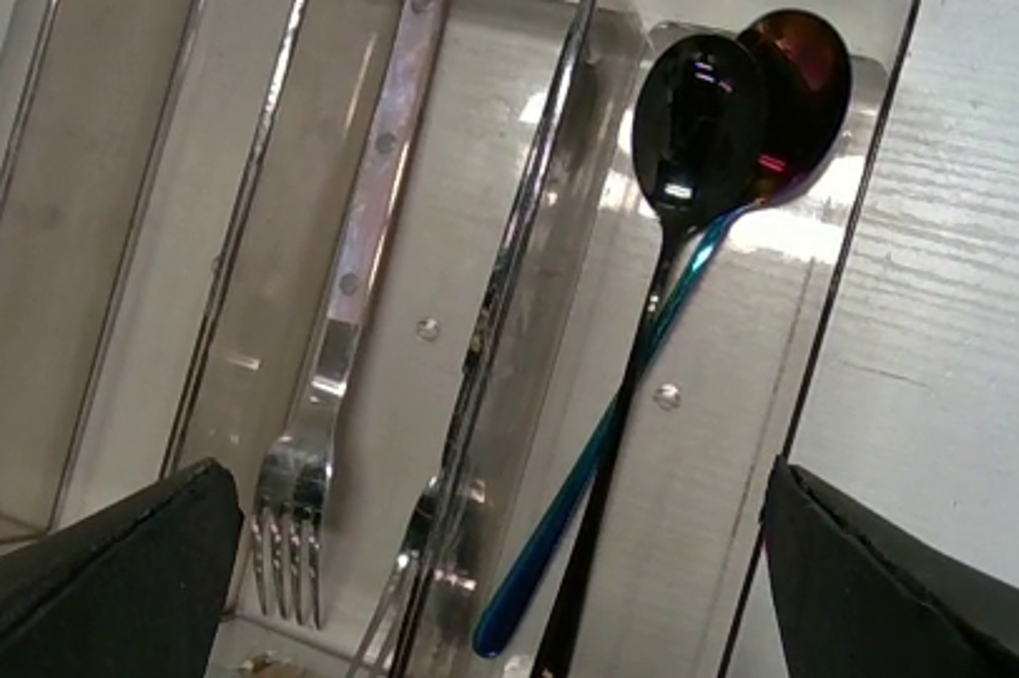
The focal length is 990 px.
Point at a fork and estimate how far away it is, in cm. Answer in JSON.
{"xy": [297, 465], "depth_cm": 30.8}
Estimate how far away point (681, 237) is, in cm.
28.9
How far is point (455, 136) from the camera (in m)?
0.32
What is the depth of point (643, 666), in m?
0.29
